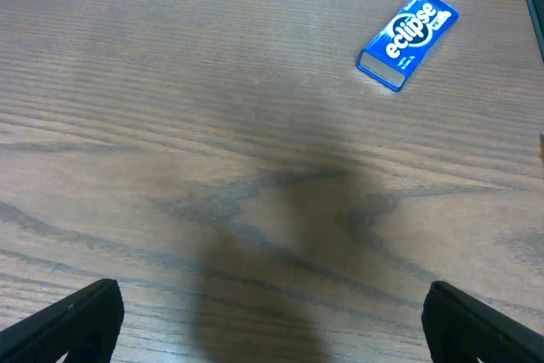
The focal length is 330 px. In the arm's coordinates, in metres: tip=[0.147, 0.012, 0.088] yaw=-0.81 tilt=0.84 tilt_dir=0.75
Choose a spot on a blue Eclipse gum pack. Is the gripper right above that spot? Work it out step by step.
Blue Eclipse gum pack: at (390, 58)
Going straight down, the gripper lands at: (268, 305)
Offset right in the picture ≈ 0.083 m
Offset up in the picture ≈ 0.160 m
Picture right, in the arm's axes = (cos(yaw), sin(yaw)) = (cos(-0.81), sin(-0.81)) = (0.689, -0.724)
Picture up, in the arm's axes = (-sin(yaw), cos(yaw)) = (0.724, 0.689)
Move = offset right × picture right + offset up × picture up = 0.083 × (0.689, -0.724) + 0.160 × (0.724, 0.689) = (0.173, 0.050) m
Target = tip + move = (0.147, 0.012) + (0.173, 0.050) = (0.320, 0.062) m
Distance to move = √(0.173² + 0.050²) = 0.180 m
Lined up (within 0.02 m)? 0.180 ≥ 0.02, so no
